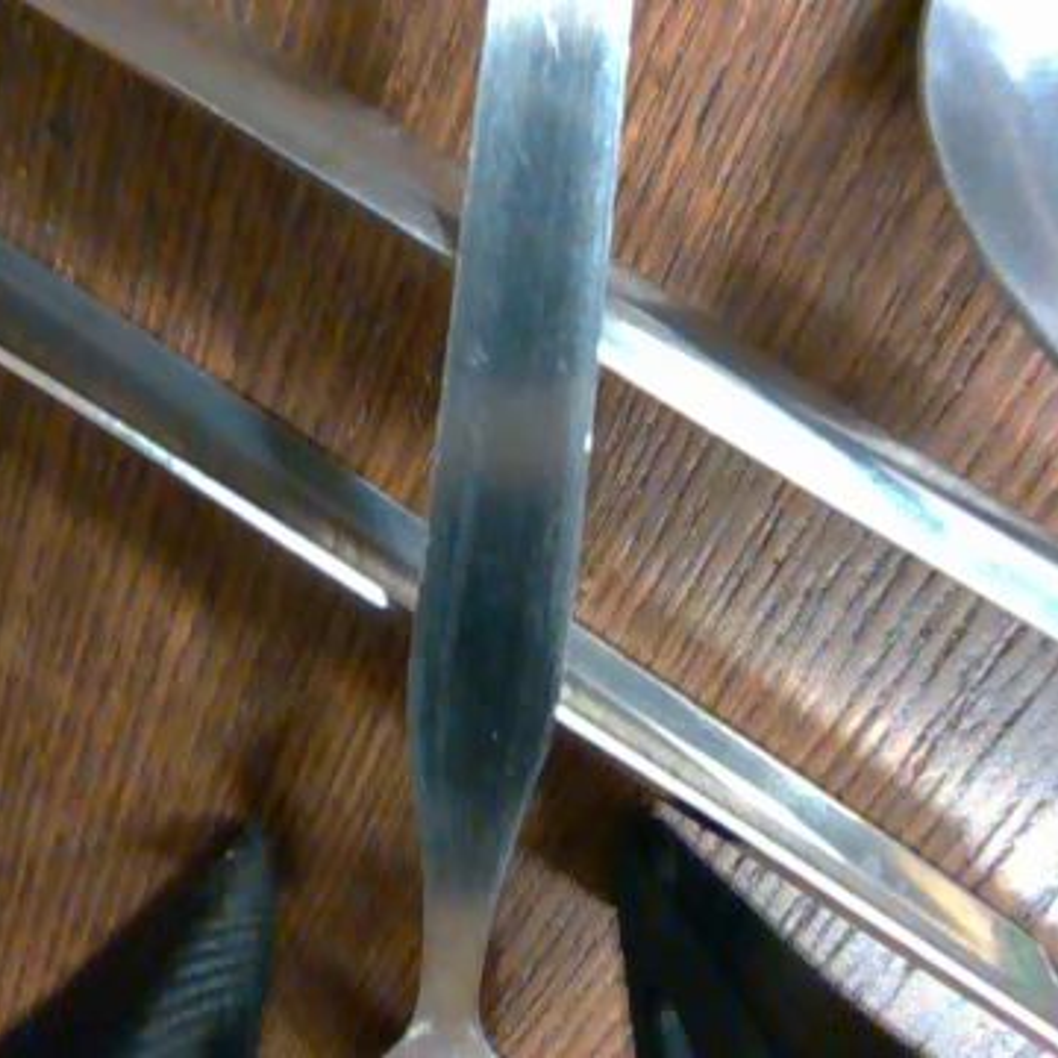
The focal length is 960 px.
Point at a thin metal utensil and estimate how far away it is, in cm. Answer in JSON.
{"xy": [551, 86], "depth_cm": 6.6}
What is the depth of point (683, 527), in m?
0.08
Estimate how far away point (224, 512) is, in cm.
8.4
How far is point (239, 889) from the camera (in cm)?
8.1
